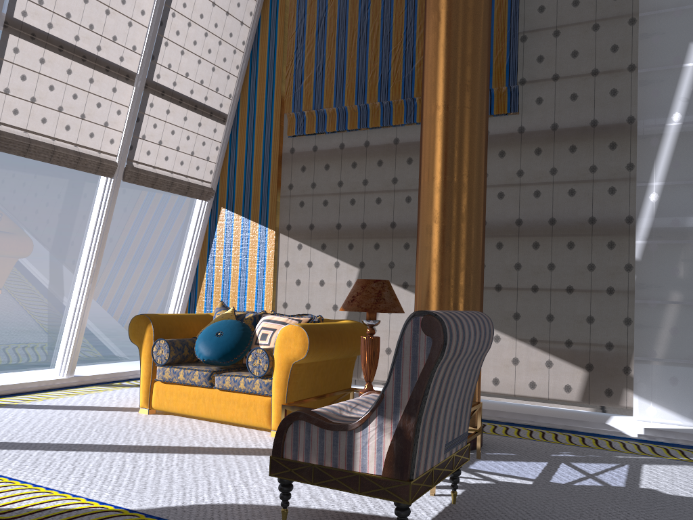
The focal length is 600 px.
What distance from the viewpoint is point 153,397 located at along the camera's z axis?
16.1 ft

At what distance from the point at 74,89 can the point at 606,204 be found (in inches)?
196

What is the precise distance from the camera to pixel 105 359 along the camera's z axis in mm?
29374

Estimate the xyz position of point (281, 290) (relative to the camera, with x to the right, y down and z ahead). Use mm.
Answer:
(-906, 275, 6956)

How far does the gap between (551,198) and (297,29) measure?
3.52 meters

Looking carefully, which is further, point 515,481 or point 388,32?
point 388,32

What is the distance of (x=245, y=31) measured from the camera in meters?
7.21

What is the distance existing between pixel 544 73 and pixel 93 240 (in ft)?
15.8

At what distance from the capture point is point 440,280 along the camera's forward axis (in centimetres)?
419

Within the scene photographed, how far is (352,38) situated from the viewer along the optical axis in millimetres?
6572

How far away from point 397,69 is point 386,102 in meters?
0.35

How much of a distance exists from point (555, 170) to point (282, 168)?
310 centimetres

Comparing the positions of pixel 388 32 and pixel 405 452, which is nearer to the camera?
pixel 405 452

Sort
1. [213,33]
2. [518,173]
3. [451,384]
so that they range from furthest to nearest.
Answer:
[213,33] > [518,173] > [451,384]

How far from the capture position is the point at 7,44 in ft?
16.1

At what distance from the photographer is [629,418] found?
5.19 meters

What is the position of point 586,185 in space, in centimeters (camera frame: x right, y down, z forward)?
(209, -74, 552)

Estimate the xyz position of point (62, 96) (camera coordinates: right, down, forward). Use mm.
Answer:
(-2691, -1539, 5441)

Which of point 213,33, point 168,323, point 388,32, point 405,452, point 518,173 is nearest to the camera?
point 405,452

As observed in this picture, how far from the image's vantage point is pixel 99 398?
5570mm

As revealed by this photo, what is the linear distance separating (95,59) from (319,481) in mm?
4802

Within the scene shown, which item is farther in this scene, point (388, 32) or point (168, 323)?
point (388, 32)

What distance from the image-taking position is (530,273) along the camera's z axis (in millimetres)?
5694
